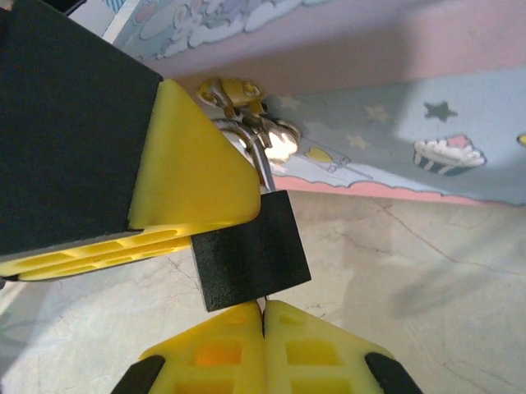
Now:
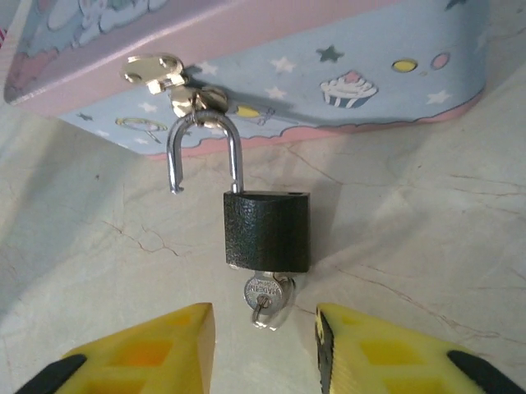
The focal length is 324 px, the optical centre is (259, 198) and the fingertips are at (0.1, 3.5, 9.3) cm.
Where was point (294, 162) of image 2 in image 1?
[390, 225]
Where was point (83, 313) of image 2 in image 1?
[124, 347]
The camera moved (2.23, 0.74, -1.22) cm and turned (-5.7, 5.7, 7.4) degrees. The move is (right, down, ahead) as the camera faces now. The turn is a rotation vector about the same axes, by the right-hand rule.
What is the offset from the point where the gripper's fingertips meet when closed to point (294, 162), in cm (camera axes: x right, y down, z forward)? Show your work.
Same point in image 1: (390, 225)
Lens distortion: small
Corrected for the turn = (390, 225) rotated by (5.7, -5.7, -7.4) degrees = (354, 178)
Parallax in x = 354 - 294 = 60 px
Pixels from centre = 354 - 259 = 95 px
Depth = (focal length * move right - pixels from centre * move ahead) / parallax = (324 * 2.23 - 95 * (-1.22)) / 60 = (722.52 - (-115.9)) / 60 = 838.42 / 60 = 14.0 cm
Right of the camera = (x - centre x) * depth / focal length = (294 - 259) * 14.0 / 324 = 1.5 cm
Down from the camera = (y - centre y) * depth / focal length = (162 - 198) * 14.0 / 324 = -1.6 cm
From the fingertips = (right, down, depth) - fingertips = (1.5, -1.6, 14.0) - (0.1, 3.5, 9.3) = (1.4, -5.1, 4.7) cm
Would closing now pinch that exact spot? no
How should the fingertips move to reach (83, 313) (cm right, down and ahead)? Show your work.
Same point in image 1: (124, 347)
Lens distortion: small
Corrected for the turn = (124, 347) rotated by (5.7, -5.7, -7.4) degrees = (110, 333)
Parallax in x = 110 - 83 = 27 px
Pixels from centre = 110 - 259 = -149 px
Depth = (focal length * move right - pixels from centre * move ahead) / parallax = (324 * 2.23 - (-149) * (-1.22)) / 27 = (722.52 - 181.78) / 27 = 540.74 / 27 = 20.0 cm
Right of the camera: about -11.0 cm
Down from the camera: about 7.2 cm
From the fingertips = (right, down, depth) - fingertips = (-11.0, 7.2, 20.0) - (0.1, 3.5, 9.3) = (-11.1, 3.7, 10.7) cm
Would closing now pinch that exact spot? no
